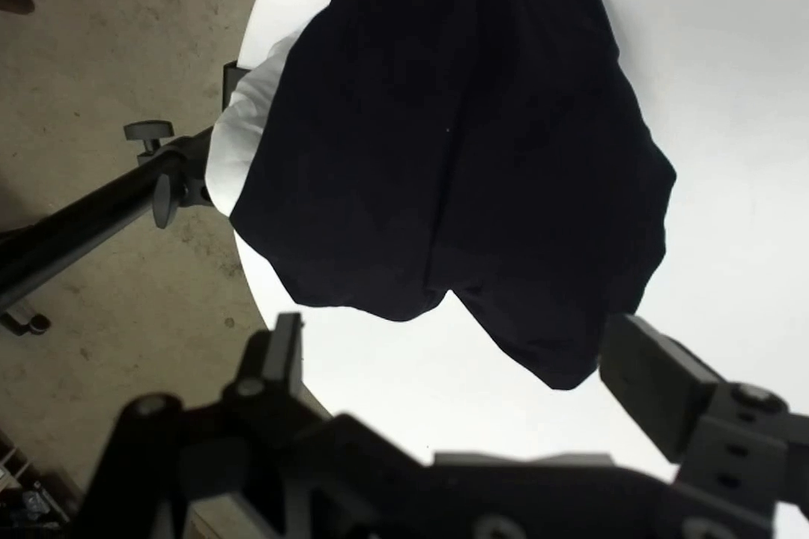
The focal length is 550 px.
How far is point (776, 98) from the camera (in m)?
0.425
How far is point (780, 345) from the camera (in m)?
0.524
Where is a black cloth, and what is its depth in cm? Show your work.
Pixel: (461, 171)
Endpoints: (276, 94), (662, 222)
Size in pixels = sqrt((662 - 276)**2 + (222 - 94)**2) = 407 px
True size ~ 23.0 cm
Depth = focal length * true size / size in pixels = 550 * 23.0 / 407 = 31.1 cm
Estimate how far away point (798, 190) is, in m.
0.451
